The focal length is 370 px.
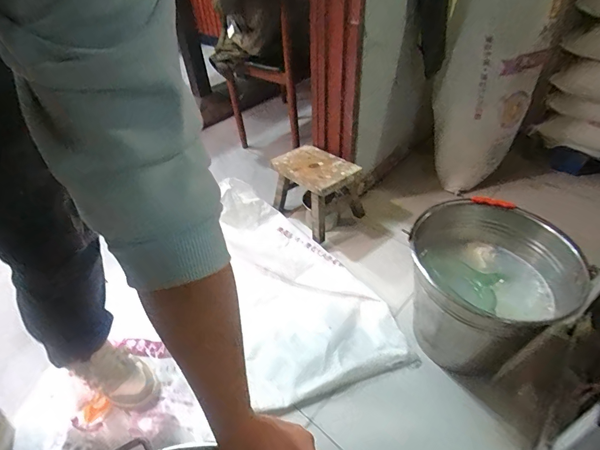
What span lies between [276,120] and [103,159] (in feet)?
5.015

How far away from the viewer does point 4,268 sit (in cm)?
117.5

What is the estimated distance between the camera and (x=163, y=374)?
0.877 m

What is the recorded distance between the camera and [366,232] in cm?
123.5

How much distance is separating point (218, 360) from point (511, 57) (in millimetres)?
1124

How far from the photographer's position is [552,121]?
1.368 m

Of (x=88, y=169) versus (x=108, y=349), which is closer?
(x=88, y=169)

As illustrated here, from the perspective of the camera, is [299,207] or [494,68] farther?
[299,207]

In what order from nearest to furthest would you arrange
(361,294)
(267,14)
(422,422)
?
1. (422,422)
2. (361,294)
3. (267,14)

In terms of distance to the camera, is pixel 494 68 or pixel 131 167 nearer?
pixel 131 167

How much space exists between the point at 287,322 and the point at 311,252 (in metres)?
0.244

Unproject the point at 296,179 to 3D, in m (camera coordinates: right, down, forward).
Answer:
(-0.011, -0.141, 1.127)

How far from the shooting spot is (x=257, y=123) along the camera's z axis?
1.754 meters

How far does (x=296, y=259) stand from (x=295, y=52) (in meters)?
0.654

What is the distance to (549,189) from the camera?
5.355 feet

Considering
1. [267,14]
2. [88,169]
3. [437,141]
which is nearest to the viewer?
[88,169]

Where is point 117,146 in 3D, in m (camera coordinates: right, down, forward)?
(-0.117, -0.050, 0.234)

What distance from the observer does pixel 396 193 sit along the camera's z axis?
1.404 m

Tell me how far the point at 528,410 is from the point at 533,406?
1.8 centimetres

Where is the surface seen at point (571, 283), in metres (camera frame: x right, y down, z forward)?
(0.555, 0.119, 0.748)

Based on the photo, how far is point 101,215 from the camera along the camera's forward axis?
25.6cm

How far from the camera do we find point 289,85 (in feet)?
4.177

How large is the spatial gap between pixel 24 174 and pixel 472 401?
3.094 ft
